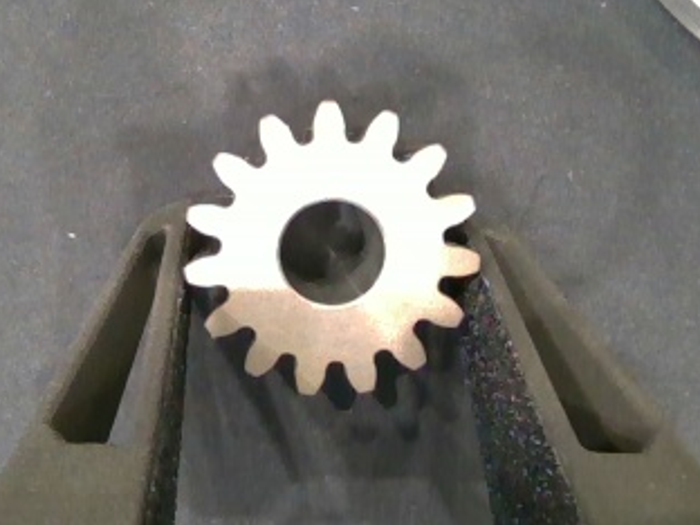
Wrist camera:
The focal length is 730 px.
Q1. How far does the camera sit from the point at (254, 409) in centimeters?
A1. 13.3 centimetres

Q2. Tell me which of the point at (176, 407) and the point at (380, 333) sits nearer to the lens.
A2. the point at (176, 407)

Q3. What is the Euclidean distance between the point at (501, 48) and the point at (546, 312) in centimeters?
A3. 5.1 centimetres

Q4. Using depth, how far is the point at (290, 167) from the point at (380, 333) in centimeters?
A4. 2.8 centimetres

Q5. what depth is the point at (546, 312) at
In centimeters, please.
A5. 10.1 centimetres

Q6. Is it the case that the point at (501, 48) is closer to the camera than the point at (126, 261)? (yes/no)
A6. no

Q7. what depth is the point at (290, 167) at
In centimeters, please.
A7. 10.8 centimetres

